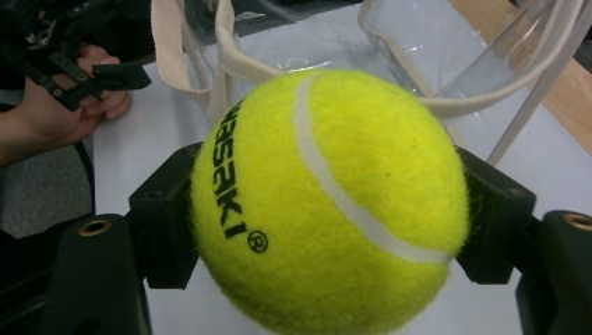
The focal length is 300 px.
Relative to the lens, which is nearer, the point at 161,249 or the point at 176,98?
the point at 161,249

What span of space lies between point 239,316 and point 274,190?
24.0cm

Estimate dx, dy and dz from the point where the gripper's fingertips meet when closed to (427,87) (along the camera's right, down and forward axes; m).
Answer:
(0.146, -0.100, 0.240)

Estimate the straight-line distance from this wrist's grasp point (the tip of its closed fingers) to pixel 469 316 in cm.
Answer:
22.4

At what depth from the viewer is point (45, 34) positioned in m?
0.259

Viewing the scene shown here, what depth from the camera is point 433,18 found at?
1.331 feet

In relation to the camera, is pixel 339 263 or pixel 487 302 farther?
pixel 487 302

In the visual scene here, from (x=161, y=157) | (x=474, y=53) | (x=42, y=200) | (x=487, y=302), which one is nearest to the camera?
(x=487, y=302)

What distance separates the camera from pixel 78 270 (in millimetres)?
58

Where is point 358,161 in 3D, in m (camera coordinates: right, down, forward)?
(0.012, -0.001, 0.060)

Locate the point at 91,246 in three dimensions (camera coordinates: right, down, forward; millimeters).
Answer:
(-43, 17, 64)

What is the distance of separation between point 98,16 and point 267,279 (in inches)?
13.19

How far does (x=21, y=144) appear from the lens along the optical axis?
32.0cm

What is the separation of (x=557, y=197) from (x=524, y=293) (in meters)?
0.292

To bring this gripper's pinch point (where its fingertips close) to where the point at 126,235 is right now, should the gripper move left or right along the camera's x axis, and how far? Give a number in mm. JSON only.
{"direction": "left", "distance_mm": 46}

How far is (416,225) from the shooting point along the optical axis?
2.38 inches

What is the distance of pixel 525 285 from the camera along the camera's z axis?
0.070 meters

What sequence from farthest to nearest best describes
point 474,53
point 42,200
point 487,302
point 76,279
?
point 42,200, point 474,53, point 487,302, point 76,279

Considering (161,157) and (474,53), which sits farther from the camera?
(474,53)

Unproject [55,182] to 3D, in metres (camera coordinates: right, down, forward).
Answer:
(-0.884, 0.055, 1.107)

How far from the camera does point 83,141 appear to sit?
0.373m

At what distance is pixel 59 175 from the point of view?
44.10 inches

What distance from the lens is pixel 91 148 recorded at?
0.366 metres

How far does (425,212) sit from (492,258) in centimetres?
3.3

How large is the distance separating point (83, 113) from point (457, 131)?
16.25 inches

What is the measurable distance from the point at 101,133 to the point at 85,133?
0.015 meters

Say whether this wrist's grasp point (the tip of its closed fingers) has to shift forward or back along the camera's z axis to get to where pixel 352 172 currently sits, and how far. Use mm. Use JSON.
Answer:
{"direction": "back", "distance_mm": 53}
